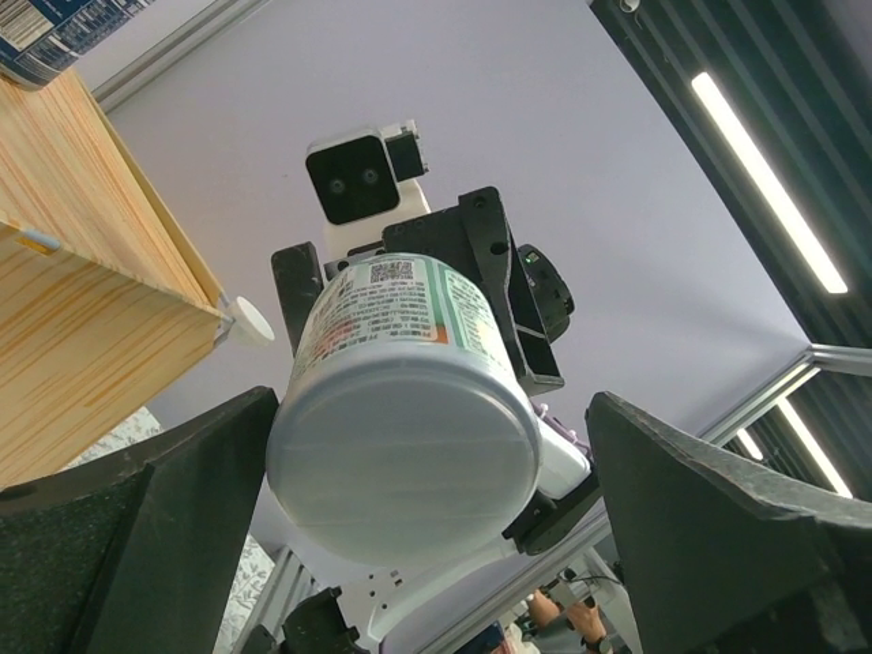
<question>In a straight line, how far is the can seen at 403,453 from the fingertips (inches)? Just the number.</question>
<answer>1.1</answer>
